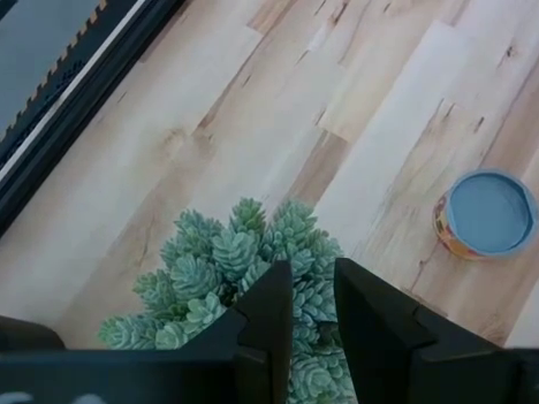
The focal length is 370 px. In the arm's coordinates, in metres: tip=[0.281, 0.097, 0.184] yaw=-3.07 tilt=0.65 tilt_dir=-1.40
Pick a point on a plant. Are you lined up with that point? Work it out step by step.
Plant: at (219, 257)
Where the gripper would land if lowered straight down: (310, 295)
Error right in the image ≈ -0.043 m
Error up in the image ≈ 0.017 m
Image right, in the arm's axes = (cos(yaw), sin(yaw)) = (cos(-3.07), sin(-3.07)) = (-0.997, -0.072)
Image up, in the arm's axes = (-sin(yaw), cos(yaw)) = (0.072, -0.997)
Move = error right · image right + error up · image up = -0.043 · (-0.997, -0.072) + 0.017 · (0.072, -0.997) = (0.044, -0.014) m
New position = tip + move = (0.281, 0.097) + (0.044, -0.014) = (0.325, 0.083) m
Length of the move = √(0.044² + (-0.014)²) = 0.046 m
Lined up (within 0.02 m)? 0.046 ≥ 0.02, so no
